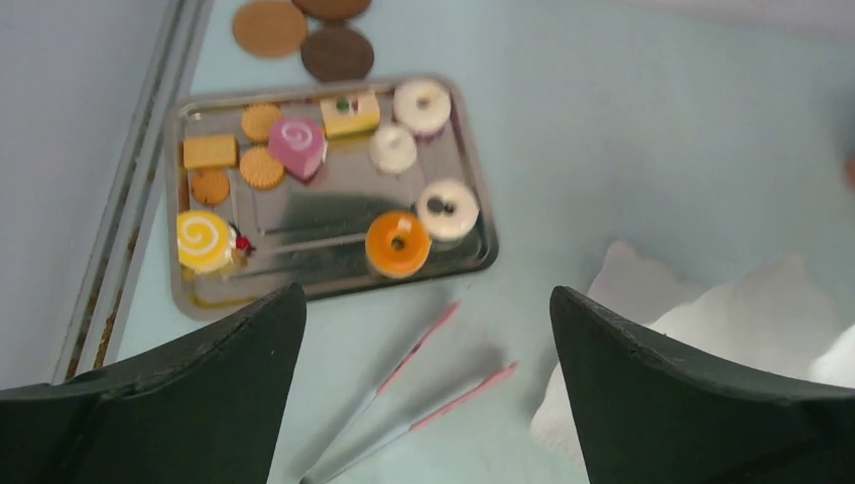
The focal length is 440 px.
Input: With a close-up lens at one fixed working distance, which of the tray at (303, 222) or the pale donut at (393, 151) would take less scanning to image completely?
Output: The pale donut.
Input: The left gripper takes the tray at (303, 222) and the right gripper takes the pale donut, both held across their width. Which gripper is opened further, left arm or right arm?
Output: Left arm.
